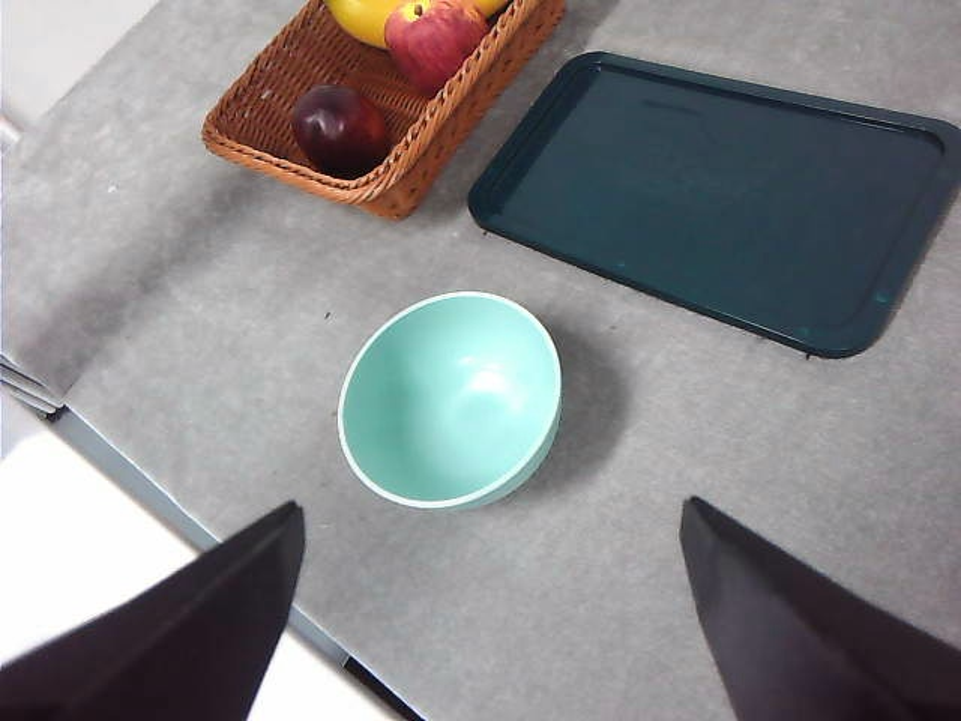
Q1. After a horizontal flip of this frame, like a selfie preview, where would the dark tray seen at (772, 211) appear: right or left?
[a] right
[b] left
A1. b

Q2. If I draw an arrow from the gripper to the red apple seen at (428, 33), does it point left or right?
[a] right
[b] left
A2. b

